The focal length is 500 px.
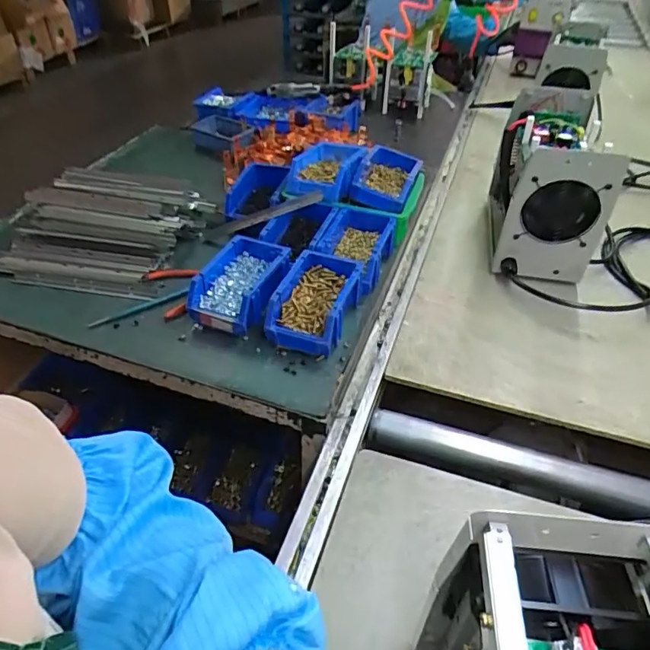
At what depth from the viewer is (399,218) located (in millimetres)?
870

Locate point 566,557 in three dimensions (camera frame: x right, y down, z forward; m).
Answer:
(0.162, 0.156, 0.332)

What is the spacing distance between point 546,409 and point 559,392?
0.156 feet

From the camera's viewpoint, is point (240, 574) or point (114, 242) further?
point (114, 242)

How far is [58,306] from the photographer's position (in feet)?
2.661

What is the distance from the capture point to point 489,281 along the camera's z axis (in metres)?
0.877

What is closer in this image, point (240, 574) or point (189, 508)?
point (240, 574)

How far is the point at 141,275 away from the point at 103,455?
58.3cm

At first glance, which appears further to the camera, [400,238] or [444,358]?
[400,238]

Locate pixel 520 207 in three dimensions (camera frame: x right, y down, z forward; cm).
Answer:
(30.6, -18.5, 77.7)

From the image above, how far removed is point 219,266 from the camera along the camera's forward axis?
80.4cm

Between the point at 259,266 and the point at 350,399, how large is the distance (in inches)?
10.92

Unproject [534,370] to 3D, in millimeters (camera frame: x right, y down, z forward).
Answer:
(312, 67, 738)

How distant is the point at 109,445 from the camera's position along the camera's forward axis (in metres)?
0.318

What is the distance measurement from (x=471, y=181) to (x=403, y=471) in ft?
2.488

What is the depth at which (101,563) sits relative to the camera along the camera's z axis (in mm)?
267

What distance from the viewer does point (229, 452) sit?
102.5cm

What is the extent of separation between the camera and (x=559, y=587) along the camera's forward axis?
0.330 metres

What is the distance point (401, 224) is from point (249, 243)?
0.901ft

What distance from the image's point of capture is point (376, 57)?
4.401 feet

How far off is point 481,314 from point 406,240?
218mm

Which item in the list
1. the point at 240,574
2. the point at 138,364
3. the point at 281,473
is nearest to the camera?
the point at 240,574

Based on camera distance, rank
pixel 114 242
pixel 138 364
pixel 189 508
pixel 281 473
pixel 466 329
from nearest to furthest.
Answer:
pixel 189 508, pixel 138 364, pixel 466 329, pixel 114 242, pixel 281 473
